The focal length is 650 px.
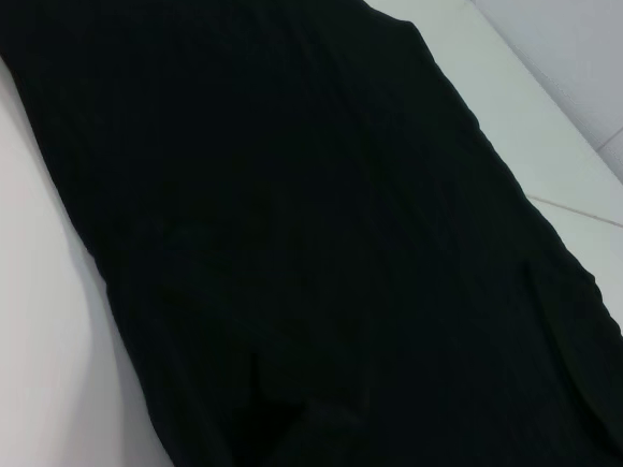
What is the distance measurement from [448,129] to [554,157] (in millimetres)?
277

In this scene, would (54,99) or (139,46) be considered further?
(139,46)

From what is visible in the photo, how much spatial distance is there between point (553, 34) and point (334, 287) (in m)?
0.933

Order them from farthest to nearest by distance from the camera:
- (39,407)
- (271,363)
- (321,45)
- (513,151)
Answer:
(513,151) → (321,45) → (271,363) → (39,407)

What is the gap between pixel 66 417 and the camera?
222 mm

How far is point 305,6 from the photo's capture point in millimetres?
637

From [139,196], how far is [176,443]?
124mm

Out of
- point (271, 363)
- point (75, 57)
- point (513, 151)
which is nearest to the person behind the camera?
point (271, 363)

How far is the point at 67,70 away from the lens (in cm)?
34.1

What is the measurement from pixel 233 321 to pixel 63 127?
12.5 cm

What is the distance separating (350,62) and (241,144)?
0.248 m

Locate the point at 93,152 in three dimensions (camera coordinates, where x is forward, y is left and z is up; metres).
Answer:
(0.312, 0.104, 0.039)

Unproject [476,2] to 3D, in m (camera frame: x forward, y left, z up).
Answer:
(1.233, -0.304, 0.428)

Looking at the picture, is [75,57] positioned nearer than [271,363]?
No

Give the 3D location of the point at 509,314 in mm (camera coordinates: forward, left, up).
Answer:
(473, -141, -58)

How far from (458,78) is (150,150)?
22.68 inches

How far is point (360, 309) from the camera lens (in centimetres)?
36.3

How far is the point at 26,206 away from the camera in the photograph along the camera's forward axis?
0.889 ft

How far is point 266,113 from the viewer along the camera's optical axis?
45.0 centimetres

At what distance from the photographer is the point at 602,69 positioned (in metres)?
1.061

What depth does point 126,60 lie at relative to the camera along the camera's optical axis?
382 mm

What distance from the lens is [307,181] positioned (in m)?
0.419

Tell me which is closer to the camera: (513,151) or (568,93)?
(513,151)
